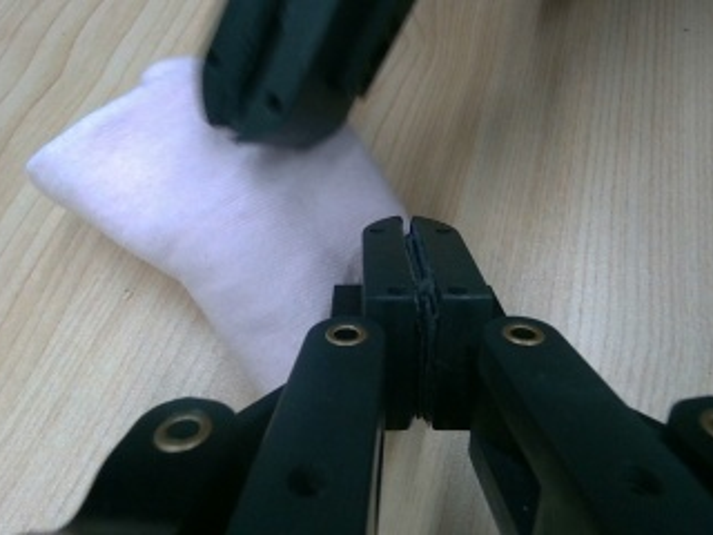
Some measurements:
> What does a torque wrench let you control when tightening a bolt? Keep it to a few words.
How tightly it's turned
> Quick one: how much further out is the small pale pink sock at pixel (210, 224) than the surface at (466, 306)? Roughly is fine. Use a full sentence.
The range offset of the small pale pink sock at pixel (210, 224) beyond the surface at (466, 306) is 34 mm.
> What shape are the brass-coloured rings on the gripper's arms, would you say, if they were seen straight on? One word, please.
Circular
> Find the depth of the surface at (34, 92). Roughly is fine. Use a full sentence.
Judging by eye, the surface at (34, 92) is 169 mm from the camera.
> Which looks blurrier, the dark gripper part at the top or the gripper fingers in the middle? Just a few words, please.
The part at the top
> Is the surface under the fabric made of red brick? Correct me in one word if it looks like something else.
Wood
